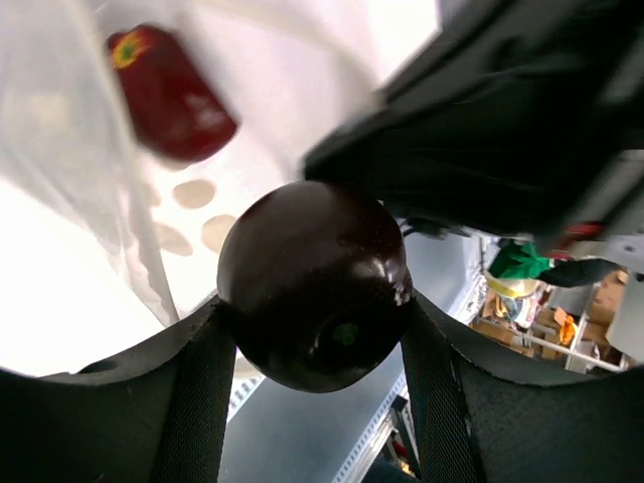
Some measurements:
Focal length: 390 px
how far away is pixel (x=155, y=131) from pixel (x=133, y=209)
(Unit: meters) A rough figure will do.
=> approx. 0.08 metres
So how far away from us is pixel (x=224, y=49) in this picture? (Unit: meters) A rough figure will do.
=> approx. 0.33 metres
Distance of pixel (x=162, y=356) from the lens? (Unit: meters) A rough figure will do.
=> approx. 0.08 metres
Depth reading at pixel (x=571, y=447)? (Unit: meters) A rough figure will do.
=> approx. 0.05 metres
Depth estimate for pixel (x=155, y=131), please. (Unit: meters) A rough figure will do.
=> approx. 0.26 metres
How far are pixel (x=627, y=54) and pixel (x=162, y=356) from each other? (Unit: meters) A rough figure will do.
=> approx. 0.12 metres
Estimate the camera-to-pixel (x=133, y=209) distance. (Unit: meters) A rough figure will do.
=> approx. 0.31 metres
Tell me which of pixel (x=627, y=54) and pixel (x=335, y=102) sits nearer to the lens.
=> pixel (x=627, y=54)
